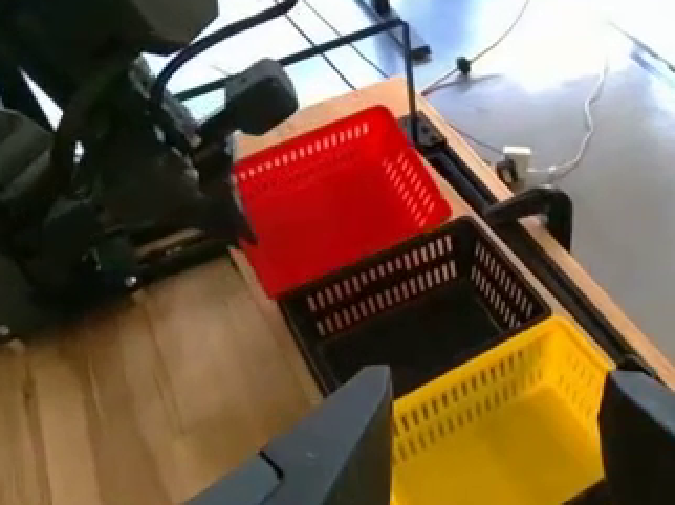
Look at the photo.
[request] Please estimate the fingertips' distance from the yellow basket near (495, 449). No need to be exact. Write numbers in words.
[reply] Thirty-six centimetres.
